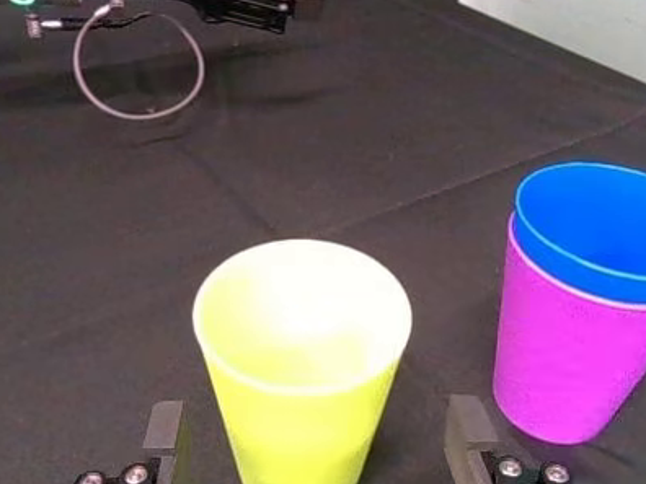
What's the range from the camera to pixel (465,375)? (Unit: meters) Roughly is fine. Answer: about 0.28m
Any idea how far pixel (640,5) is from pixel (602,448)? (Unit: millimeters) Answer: about 692mm
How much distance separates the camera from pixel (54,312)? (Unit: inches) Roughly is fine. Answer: about 12in
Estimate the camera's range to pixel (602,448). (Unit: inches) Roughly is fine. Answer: about 10in
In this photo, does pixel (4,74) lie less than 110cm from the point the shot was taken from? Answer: yes
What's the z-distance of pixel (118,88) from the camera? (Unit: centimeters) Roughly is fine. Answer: about 48cm
